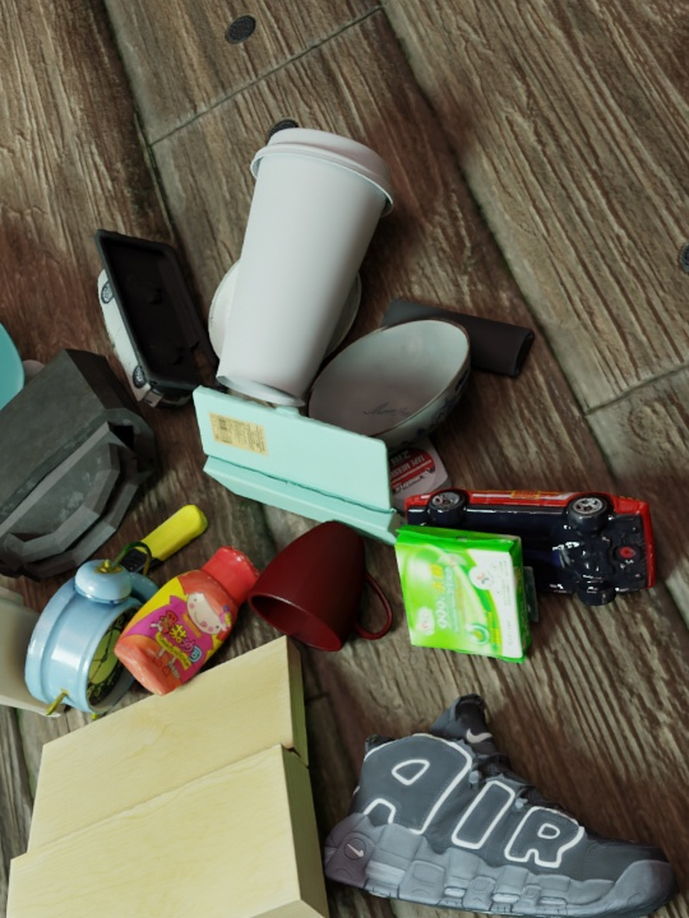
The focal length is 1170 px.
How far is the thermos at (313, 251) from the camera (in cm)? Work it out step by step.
Edge pixels: (334, 134), (262, 401)
Real size across the view ≈ 24.5 cm
Size in the image = sqrt((334 - 262)^2 + (401 - 134)^2) = 277 px
Distance = focal length * real size / size in the image = 1170 * 24.5 / 277 = 103.5 cm
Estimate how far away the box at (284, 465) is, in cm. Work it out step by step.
Edge pixels: (195, 389), (394, 543)
Real size across the view ≈ 20.7 cm
Size in the image = sqrt((394 - 195)^2 + (543 - 389)^2) = 252 px
Distance = focal length * real size / size in the image = 1170 * 20.7 / 252 = 96.1 cm
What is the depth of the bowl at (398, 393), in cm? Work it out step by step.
Edge pixels: (311, 388), (463, 388)
Real size across the view ≈ 12.7 cm
Size in the image = 463 - 311 = 152 px
Distance = focal length * real size / size in the image = 1170 * 12.7 / 152 = 97.8 cm
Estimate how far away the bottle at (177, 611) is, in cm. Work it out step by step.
Edge pixels: (245, 556), (135, 678)
Real size across the view ≈ 13.9 cm
Size in the image = sqrt((245 - 135)^2 + (678 - 556)^2) = 164 px
Distance = focal length * real size / size in the image = 1170 * 13.9 / 164 = 99.2 cm
